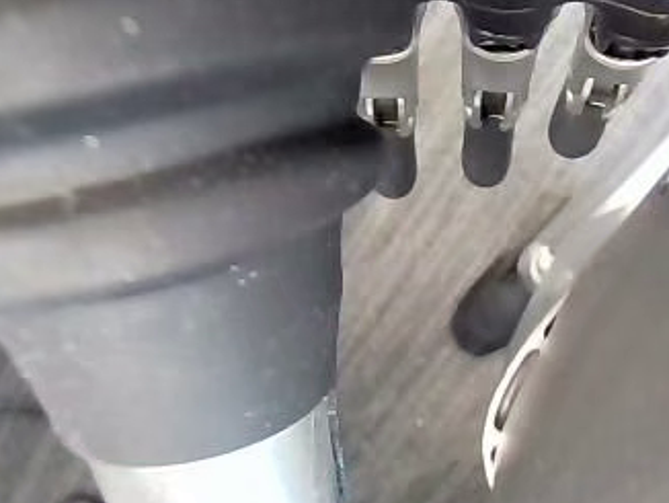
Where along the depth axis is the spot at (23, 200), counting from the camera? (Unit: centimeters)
4.2 centimeters.
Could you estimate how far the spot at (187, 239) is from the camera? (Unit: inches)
1.7 inches.
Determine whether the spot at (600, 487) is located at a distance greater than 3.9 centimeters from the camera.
Yes.
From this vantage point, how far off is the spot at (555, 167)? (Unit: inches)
22.1 inches.
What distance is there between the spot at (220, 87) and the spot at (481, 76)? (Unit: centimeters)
12.9 centimeters.
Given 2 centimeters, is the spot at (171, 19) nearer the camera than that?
No.
